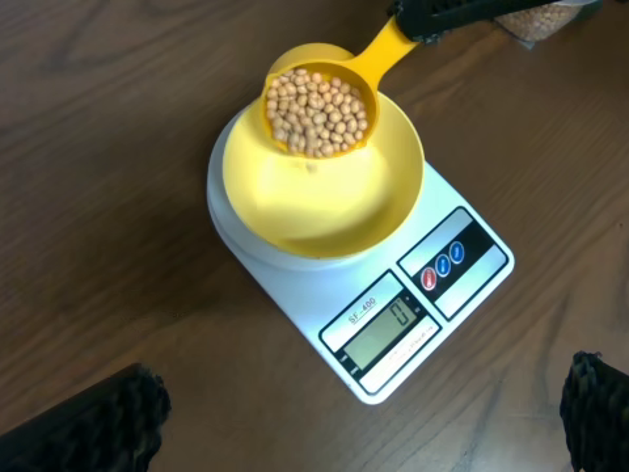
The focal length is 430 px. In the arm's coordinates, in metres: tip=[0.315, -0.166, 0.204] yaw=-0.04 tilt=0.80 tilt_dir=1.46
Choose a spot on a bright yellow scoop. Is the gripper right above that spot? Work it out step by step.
Bright yellow scoop: at (317, 112)
Going straight down, the gripper lands at: (342, 388)
Offset right in the image ≈ -0.019 m
Offset up in the image ≈ 0.139 m
Image right, in the arm's axes = (cos(yaw), sin(yaw)) = (cos(-0.04), sin(-0.04)) = (0.999, -0.040)
Image up, in the arm's axes = (-sin(yaw), cos(yaw)) = (0.040, 0.999)
Move = offset right × image right + offset up × image up = -0.019 × (0.999, -0.040) + 0.139 × (0.040, 0.999) = (-0.013, 0.140) m
Target = tip + move = (0.315, -0.166) + (-0.013, 0.140) = (0.302, -0.026) m
Distance to move = √((-0.013)² + 0.140²) = 0.141 m
Lined up (within 0.02 m)? 0.141 ≥ 0.02, so no
